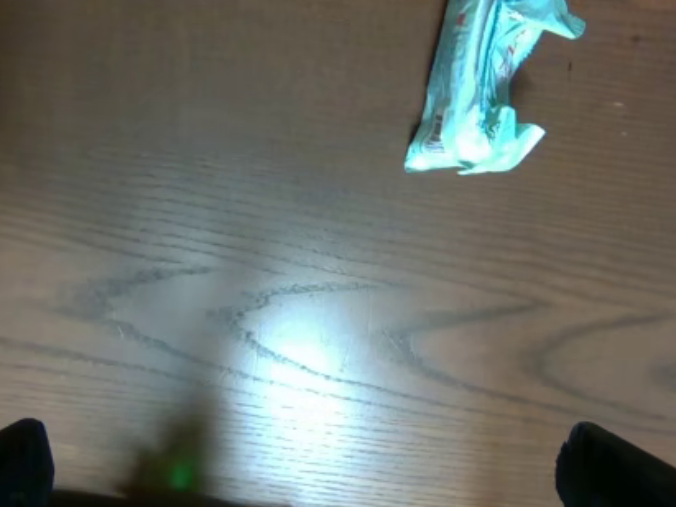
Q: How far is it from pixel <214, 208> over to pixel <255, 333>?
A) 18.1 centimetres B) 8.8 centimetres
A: B)
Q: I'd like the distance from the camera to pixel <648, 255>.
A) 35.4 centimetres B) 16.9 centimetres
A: A)
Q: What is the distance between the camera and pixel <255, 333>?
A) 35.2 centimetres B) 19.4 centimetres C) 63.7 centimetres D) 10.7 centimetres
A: A)
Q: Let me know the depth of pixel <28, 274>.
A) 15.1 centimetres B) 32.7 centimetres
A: B)
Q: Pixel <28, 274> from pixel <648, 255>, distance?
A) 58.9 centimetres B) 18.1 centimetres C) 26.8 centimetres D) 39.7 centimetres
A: D)
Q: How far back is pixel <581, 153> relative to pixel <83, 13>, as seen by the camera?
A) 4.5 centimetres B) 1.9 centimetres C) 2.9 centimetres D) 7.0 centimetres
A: A)
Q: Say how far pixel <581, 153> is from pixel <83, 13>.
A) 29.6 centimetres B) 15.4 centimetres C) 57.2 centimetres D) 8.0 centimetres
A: A)
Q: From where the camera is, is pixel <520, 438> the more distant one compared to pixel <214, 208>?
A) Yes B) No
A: A)
